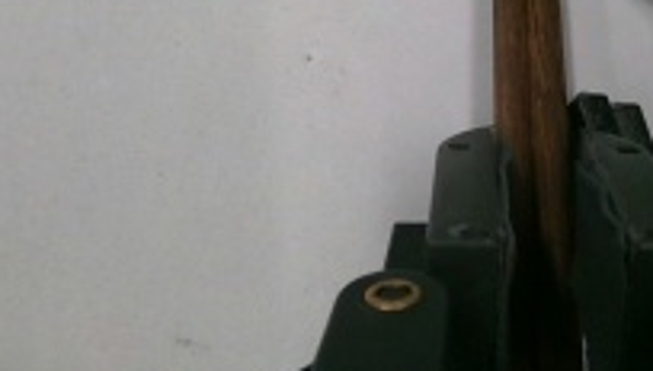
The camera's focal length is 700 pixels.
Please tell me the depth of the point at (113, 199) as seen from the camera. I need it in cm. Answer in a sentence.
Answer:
The point at (113, 199) is at a depth of 11.7cm.
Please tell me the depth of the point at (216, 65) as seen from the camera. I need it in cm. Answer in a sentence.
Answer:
The point at (216, 65) is at a depth of 12.0cm.
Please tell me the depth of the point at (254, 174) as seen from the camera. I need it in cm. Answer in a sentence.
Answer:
The point at (254, 174) is at a depth of 11.5cm.
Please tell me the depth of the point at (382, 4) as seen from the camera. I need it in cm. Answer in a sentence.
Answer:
The point at (382, 4) is at a depth of 12.0cm.
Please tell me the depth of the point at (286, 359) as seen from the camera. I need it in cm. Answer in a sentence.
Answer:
The point at (286, 359) is at a depth of 10.9cm.
